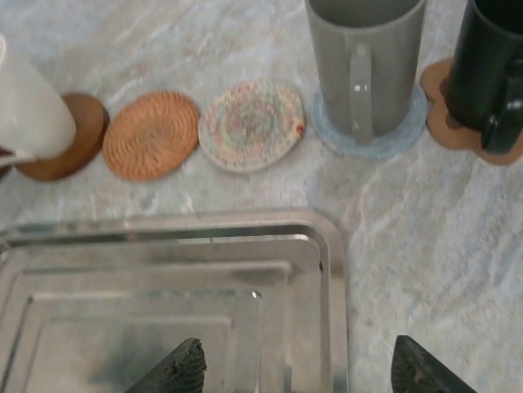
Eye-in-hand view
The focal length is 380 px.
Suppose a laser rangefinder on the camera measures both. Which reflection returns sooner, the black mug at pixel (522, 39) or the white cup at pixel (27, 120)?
The black mug

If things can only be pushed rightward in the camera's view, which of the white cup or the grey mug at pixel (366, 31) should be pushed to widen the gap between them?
The grey mug

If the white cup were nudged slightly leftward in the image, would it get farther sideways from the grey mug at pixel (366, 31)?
Yes

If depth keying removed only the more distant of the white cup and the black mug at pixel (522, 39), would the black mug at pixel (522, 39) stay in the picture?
Yes

